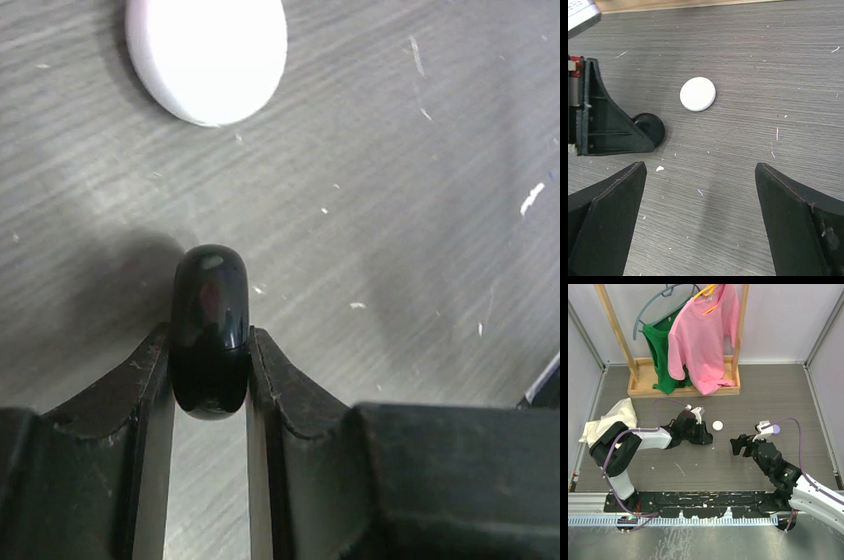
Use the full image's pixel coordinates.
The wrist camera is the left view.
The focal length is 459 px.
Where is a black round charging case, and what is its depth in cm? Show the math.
Position in the image: (211, 328)
Opposite edges: (209, 245), (209, 418)
Apparent size = 418 − 245 = 173 px
True size ≈ 4.5 cm
Depth = focal length × true size ÷ apparent size = 459 × 4.5 ÷ 173 = 11.9 cm
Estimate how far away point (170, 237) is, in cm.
14.9
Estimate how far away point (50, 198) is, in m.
0.125
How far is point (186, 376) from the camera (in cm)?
11.5
